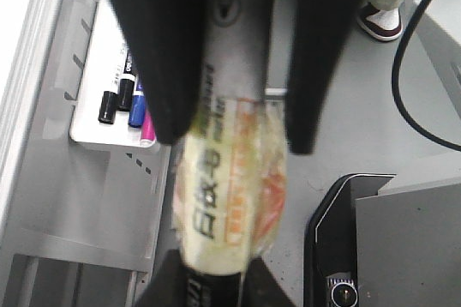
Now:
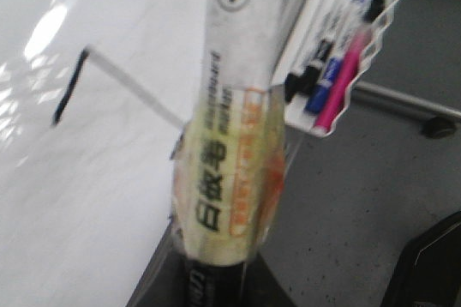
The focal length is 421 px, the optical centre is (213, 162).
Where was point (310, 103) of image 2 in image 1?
[130, 118]
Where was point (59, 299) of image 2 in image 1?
out of view
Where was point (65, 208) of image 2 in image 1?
out of view
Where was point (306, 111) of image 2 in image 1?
[130, 127]
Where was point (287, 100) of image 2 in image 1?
[109, 122]
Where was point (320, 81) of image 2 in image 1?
[134, 94]
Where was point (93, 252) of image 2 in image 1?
out of view
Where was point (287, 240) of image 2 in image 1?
hidden
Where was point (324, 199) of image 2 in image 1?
hidden
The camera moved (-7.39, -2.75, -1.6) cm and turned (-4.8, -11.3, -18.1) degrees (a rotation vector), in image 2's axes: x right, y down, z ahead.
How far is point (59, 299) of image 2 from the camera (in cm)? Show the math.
In image 1: out of view, so can't triangulate
Estimated depth ≈ 23.3 cm
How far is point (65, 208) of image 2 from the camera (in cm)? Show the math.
In image 1: out of view, so can't triangulate
Estimated depth ≈ 22.8 cm
